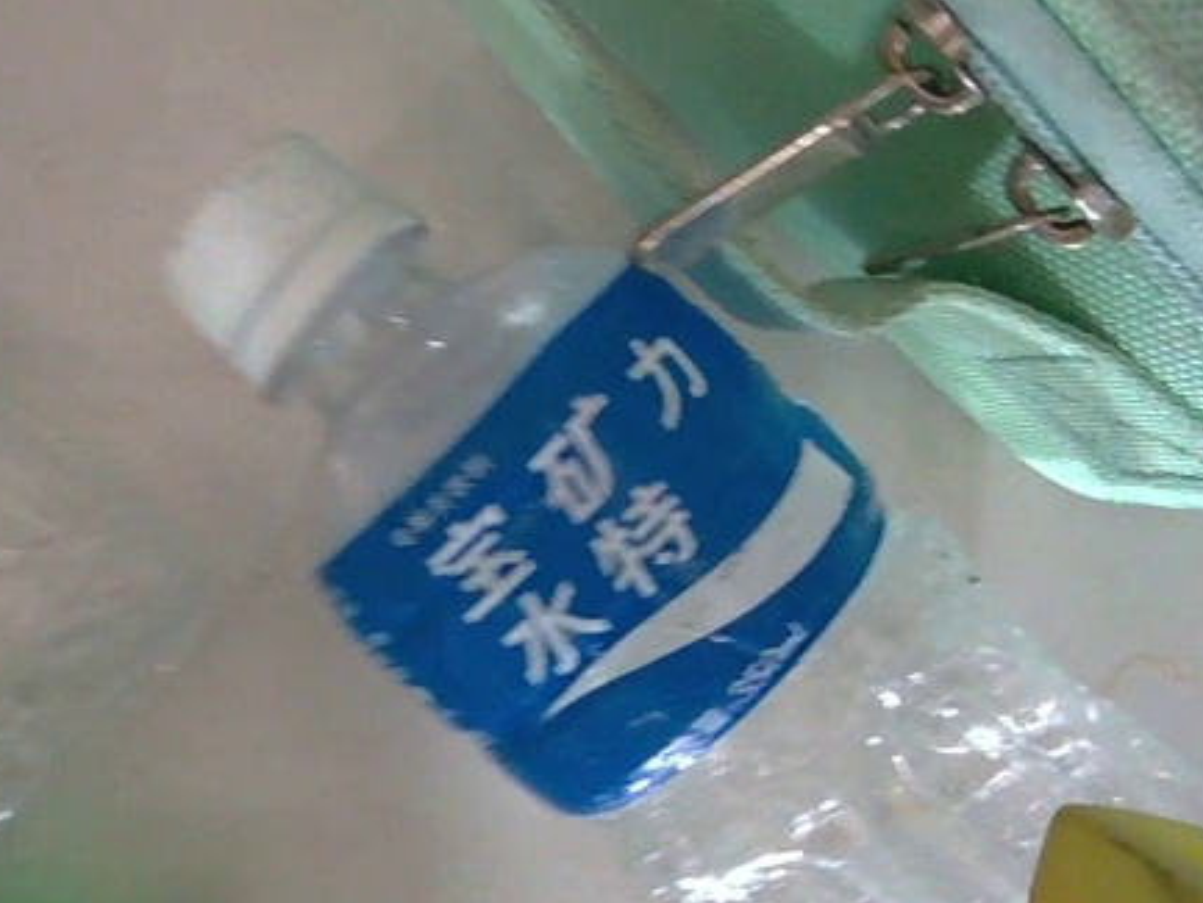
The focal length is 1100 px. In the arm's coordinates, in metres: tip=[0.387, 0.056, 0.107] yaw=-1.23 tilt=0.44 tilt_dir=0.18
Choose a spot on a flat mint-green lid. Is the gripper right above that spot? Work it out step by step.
Flat mint-green lid: at (1048, 76)
Spot straight below the gripper: (476, 738)
Error right in the picture: about 0.047 m
Error up in the picture: about 0.068 m
Picture right, in the arm's axes = (cos(yaw), sin(yaw)) = (cos(-1.23), sin(-1.23)) = (0.334, -0.942)
Picture up, in the arm's axes = (-sin(yaw), cos(yaw)) = (0.942, 0.334)
Move = error right * picture right + error up * picture up = 0.047 * (0.334, -0.942) + 0.068 * (0.942, 0.334) = (0.080, -0.022) m
Goal = tip + move = (0.387, 0.056) + (0.080, -0.022) = (0.467, 0.034) m
Length of the move = sqrt(0.080^2 + (-0.022)^2) = 0.083 m
Lined up (within 0.02 m)? 0.083 >= 0.02, so no
